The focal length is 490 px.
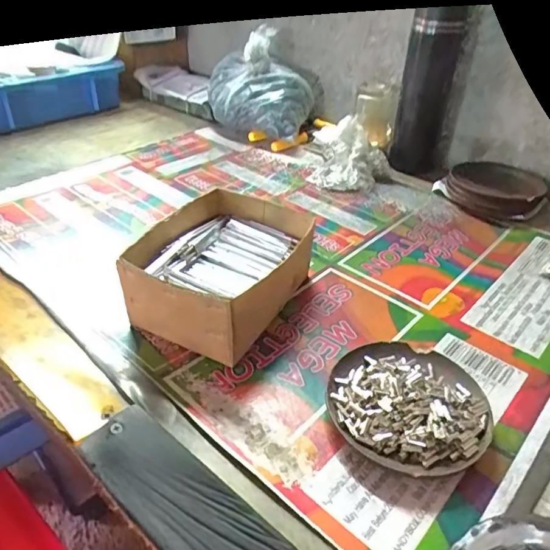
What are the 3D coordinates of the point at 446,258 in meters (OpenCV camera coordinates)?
(0.189, -0.018, 0.535)

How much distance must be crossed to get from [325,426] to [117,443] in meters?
0.145

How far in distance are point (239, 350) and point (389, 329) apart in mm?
140

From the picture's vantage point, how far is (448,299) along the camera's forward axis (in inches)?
18.71

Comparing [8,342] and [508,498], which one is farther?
[8,342]

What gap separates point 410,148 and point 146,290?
48.8cm

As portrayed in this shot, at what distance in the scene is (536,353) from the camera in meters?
0.417

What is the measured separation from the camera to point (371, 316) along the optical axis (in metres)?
0.450

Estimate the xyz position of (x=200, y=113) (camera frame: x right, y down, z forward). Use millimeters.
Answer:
(-131, -283, 852)

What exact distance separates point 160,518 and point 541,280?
0.425m

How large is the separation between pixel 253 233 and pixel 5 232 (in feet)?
0.989

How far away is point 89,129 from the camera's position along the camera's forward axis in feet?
2.639

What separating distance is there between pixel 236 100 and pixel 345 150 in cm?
20.2

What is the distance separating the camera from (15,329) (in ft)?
1.380

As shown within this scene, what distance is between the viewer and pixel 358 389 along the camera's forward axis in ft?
1.167

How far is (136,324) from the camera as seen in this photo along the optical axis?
0.417m

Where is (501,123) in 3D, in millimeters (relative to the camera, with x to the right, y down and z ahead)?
(299, -200, 644)

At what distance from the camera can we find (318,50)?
74.6 cm

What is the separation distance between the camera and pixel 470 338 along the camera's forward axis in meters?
0.434

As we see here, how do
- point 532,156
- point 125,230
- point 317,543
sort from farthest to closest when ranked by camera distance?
1. point 532,156
2. point 125,230
3. point 317,543

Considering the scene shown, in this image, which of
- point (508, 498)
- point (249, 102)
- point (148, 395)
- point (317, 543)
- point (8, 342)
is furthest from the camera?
point (249, 102)

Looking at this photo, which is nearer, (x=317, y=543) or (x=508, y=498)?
(x=317, y=543)

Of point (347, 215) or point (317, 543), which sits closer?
point (317, 543)
